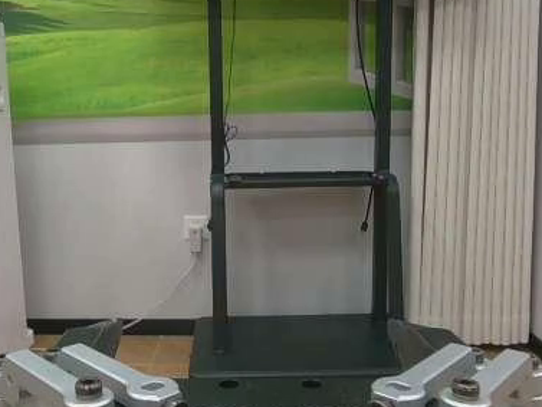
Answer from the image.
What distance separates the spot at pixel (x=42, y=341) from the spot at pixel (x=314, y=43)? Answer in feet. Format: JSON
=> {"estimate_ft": 4}
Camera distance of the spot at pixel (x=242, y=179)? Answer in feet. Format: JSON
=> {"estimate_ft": 6}
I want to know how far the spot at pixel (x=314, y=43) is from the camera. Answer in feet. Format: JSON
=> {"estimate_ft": 6}
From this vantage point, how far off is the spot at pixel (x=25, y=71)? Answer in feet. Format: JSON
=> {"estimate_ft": 6}
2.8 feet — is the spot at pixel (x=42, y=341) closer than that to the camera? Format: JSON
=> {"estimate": false}
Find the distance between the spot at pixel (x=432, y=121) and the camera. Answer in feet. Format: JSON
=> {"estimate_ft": 6}
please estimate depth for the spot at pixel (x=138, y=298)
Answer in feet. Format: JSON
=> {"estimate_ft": 7}
